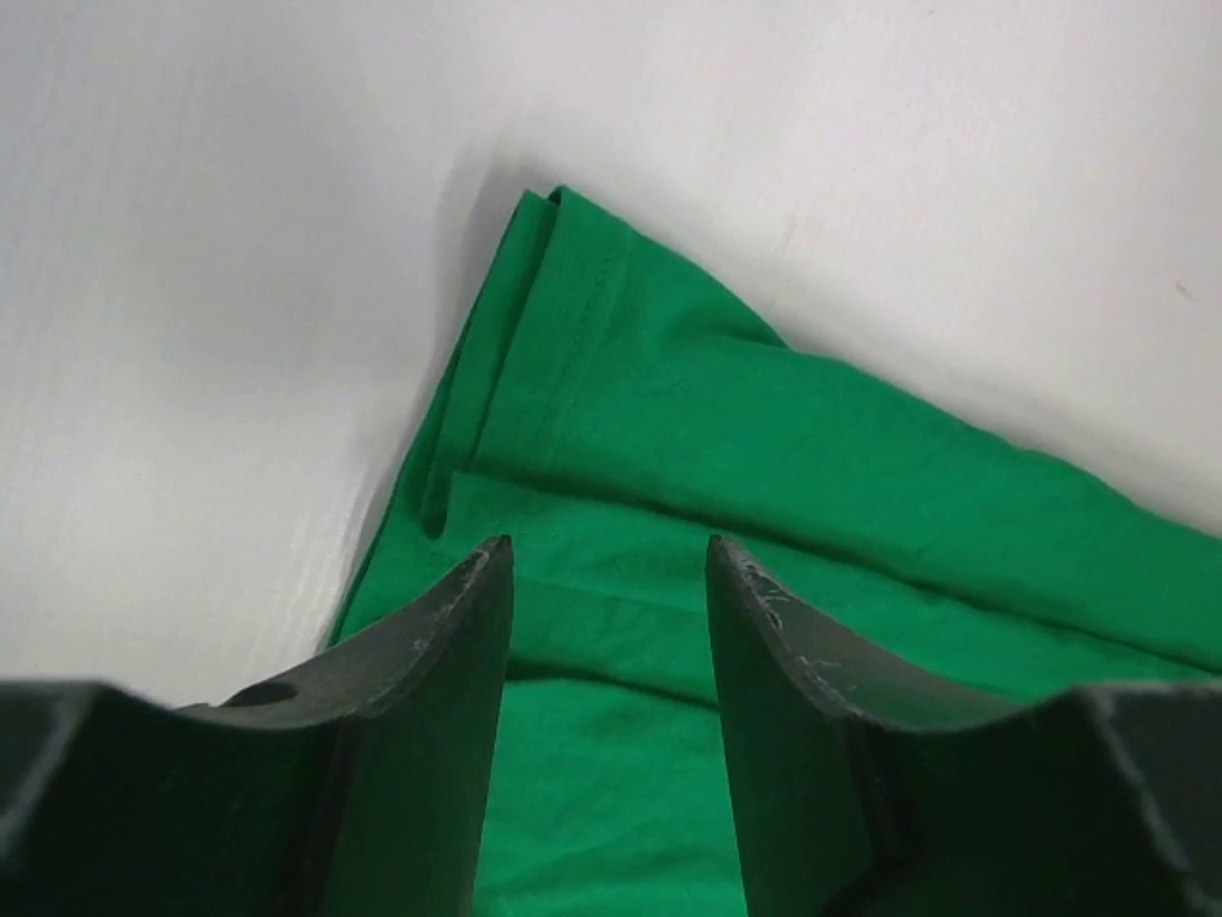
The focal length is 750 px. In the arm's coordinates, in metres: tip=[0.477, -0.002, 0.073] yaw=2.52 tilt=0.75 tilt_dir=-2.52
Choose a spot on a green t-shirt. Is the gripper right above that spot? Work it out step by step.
Green t-shirt: pixel (621, 415)
Spot straight below the gripper: (547, 489)
Error right in the image ≈ 0.020 m
Error up in the image ≈ 0.020 m
Image right, in the arm's axes = (cos(yaw), sin(yaw)) = (cos(2.52), sin(2.52)) = (-0.813, 0.582)
Image up, in the arm's axes = (-sin(yaw), cos(yaw)) = (-0.582, -0.813)
Move = error right × image right + error up × image up = 0.020 × (-0.813, 0.582) + 0.020 × (-0.582, -0.813) = (-0.028, -0.005) m
Target = tip + move = (0.477, -0.002) + (-0.028, -0.005) = (0.449, -0.007) m
Distance to move = √((-0.028)² + (-0.005)²) = 0.028 m
Lined up (within 0.02 m)? 0.028 ≥ 0.02, so no
